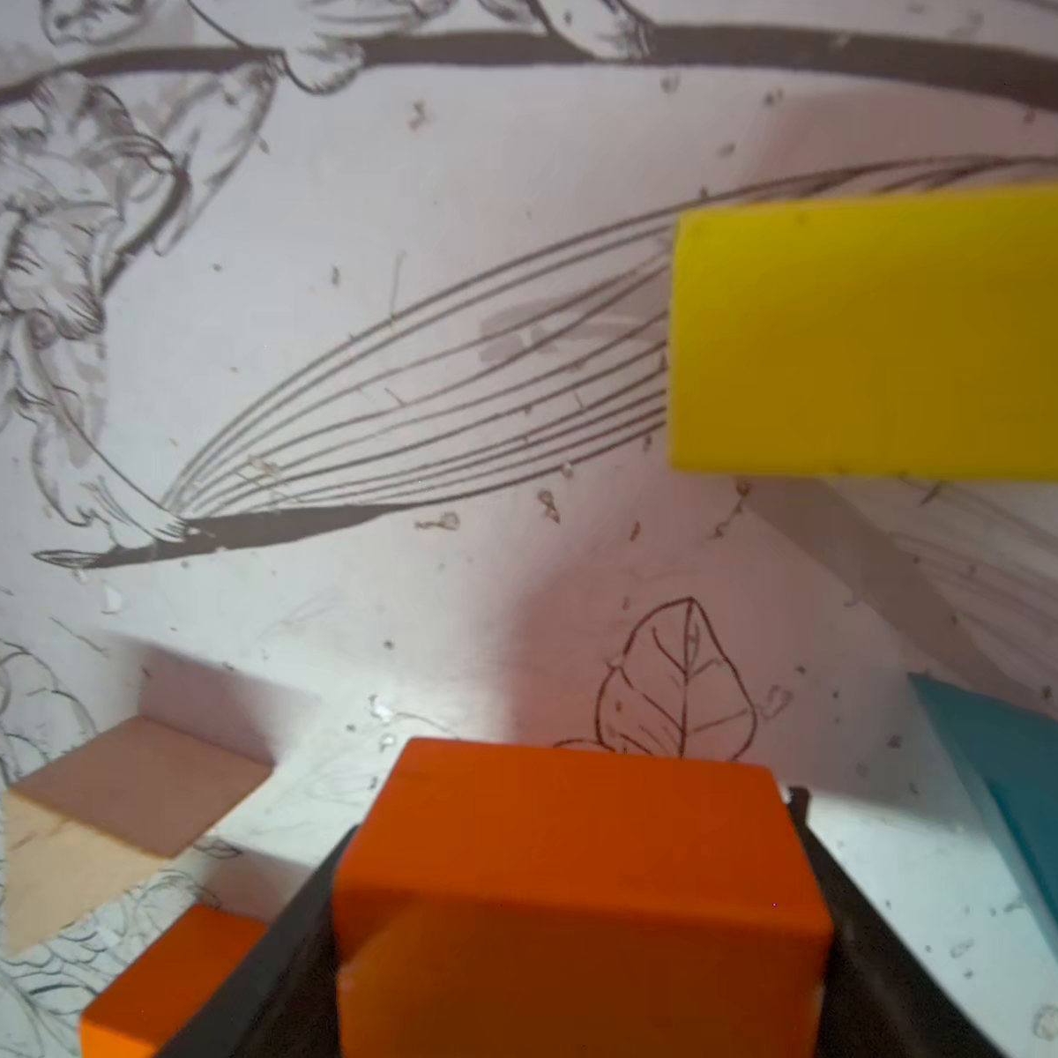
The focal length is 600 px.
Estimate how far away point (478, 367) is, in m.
0.111
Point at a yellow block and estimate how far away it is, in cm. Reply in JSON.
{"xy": [1002, 332], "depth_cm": 6.5}
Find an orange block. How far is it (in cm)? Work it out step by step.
Location: (579, 905)
Opposite edges: (331, 898), (822, 898)
Apparent span = 822 − 331 = 491 px
True span ≈ 6.1 cm
Distance from the camera = focal length × true span ÷ apparent span = 600 × 6.1 ÷ 491 = 7.5 cm
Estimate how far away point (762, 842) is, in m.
0.081
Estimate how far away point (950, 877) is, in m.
0.106
